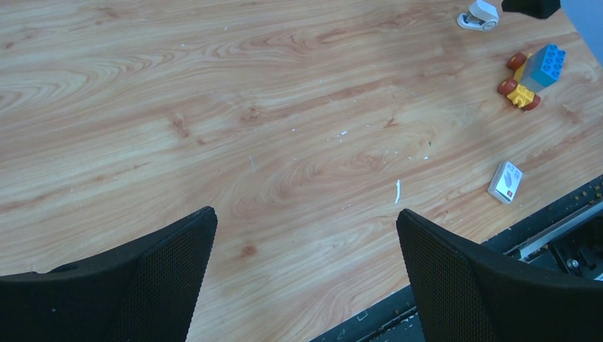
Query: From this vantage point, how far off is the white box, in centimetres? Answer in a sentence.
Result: The camera depth at the white box is 43.9cm.
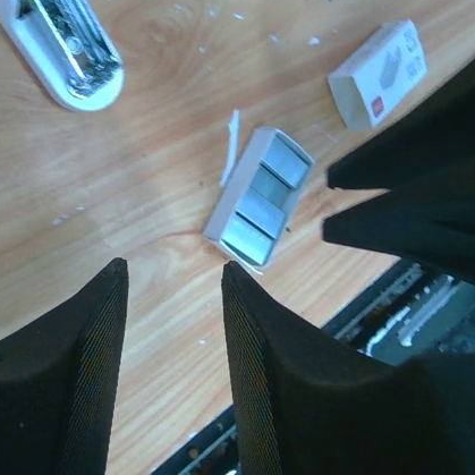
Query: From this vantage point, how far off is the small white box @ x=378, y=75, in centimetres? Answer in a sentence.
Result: The camera depth at the small white box @ x=378, y=75 is 23.6cm.
